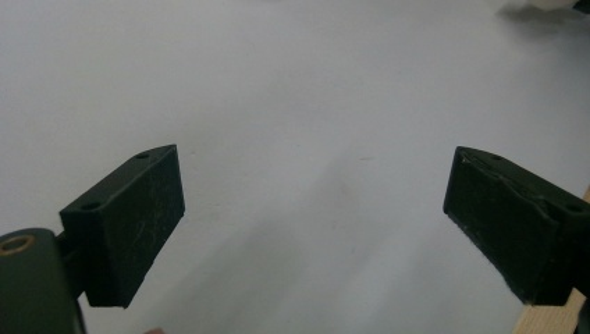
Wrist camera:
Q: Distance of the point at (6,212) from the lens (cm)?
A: 13.5cm or so.
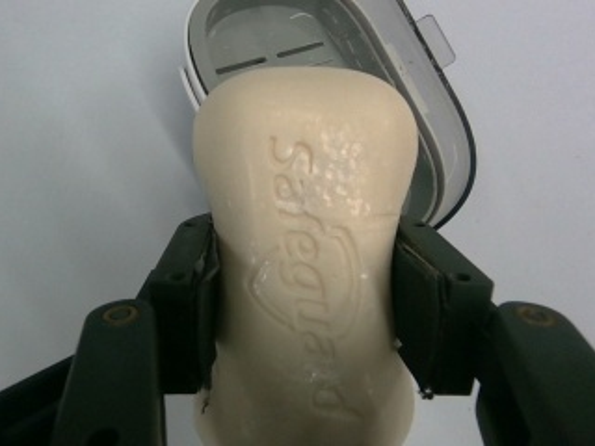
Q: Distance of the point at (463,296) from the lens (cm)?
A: 7.2cm or so.
